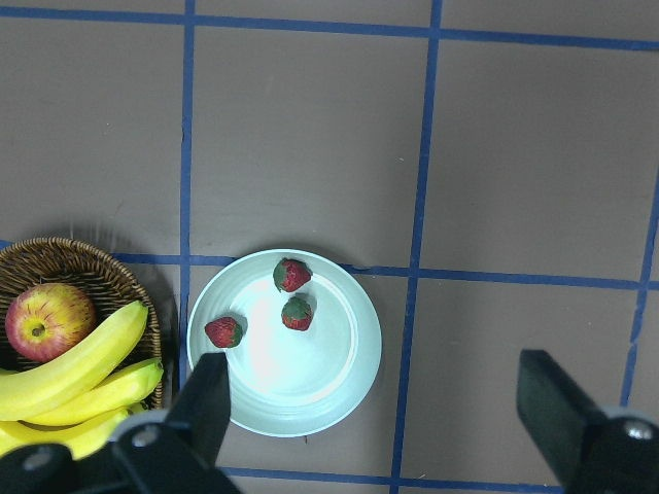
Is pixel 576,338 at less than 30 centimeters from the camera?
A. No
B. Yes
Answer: A
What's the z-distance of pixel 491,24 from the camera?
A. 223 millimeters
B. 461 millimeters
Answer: B
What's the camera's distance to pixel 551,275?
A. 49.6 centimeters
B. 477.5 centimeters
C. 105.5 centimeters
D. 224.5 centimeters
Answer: A
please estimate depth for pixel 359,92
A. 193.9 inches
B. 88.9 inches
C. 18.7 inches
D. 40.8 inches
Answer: C
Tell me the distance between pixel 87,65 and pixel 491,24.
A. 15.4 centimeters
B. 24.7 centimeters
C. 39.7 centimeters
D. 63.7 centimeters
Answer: C
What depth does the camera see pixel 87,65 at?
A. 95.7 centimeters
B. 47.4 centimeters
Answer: B
